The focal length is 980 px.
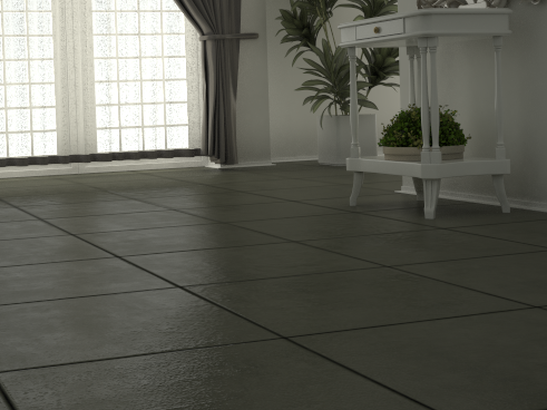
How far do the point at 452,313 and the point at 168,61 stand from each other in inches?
192

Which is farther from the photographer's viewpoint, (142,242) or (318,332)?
(142,242)

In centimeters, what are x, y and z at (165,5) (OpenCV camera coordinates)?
(-75, -140, 678)

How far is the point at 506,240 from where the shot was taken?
129 inches

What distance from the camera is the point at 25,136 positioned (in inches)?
252

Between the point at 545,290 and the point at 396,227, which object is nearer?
the point at 545,290

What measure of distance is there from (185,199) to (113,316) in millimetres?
2661

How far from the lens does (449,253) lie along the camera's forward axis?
3032 millimetres

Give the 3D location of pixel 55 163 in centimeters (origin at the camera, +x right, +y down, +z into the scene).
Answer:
(-149, -28, 661)

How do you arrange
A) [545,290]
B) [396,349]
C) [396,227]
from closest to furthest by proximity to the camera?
[396,349]
[545,290]
[396,227]

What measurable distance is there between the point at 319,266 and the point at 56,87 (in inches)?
164

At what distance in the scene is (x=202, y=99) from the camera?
7007 millimetres

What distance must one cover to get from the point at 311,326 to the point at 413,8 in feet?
9.78

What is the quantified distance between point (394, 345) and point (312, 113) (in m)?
5.91

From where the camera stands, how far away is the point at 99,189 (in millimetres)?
5572

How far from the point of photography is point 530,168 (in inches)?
162

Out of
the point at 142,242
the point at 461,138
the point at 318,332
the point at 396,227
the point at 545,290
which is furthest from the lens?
the point at 461,138

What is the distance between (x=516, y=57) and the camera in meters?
4.13

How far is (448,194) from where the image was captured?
182 inches

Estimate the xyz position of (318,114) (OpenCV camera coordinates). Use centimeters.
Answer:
(35, -71, 778)

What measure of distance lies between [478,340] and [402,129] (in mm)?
2231

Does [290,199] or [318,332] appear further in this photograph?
[290,199]

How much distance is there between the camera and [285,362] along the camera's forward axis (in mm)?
1820
